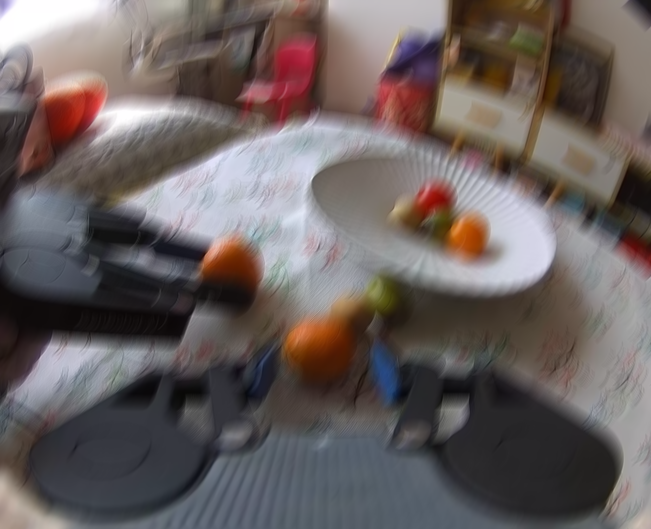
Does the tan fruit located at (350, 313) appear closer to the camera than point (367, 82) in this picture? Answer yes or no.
yes
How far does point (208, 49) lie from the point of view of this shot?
124.0 centimetres
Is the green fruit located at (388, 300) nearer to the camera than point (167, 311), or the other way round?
point (167, 311)
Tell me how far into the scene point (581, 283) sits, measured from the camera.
22.3 centimetres
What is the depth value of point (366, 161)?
28.7 centimetres
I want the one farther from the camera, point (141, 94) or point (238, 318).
point (141, 94)
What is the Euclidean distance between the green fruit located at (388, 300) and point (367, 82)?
156.7 centimetres
